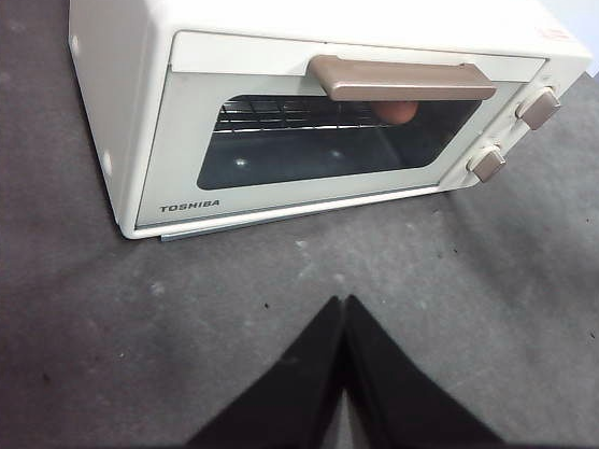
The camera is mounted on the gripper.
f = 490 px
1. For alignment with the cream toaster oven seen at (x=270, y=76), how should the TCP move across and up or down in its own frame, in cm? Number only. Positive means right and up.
-4.2, 3.6
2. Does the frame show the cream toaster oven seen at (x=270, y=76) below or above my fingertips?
above
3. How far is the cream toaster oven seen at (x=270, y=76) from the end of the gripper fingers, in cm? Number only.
17.6
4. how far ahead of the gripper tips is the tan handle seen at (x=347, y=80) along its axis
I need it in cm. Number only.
16.1
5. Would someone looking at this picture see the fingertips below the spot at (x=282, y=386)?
no
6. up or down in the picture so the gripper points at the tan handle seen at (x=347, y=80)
up
